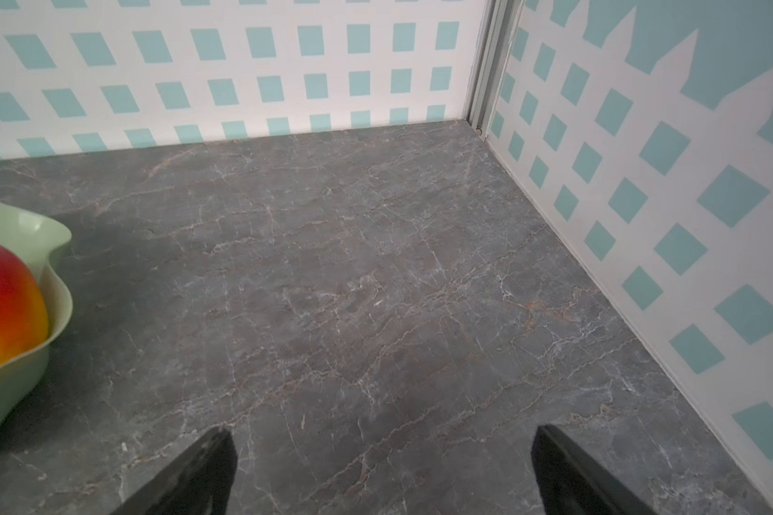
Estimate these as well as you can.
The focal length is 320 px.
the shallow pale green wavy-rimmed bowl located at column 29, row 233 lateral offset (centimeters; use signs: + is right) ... -25.7
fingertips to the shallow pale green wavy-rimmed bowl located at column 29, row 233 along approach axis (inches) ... 5.9
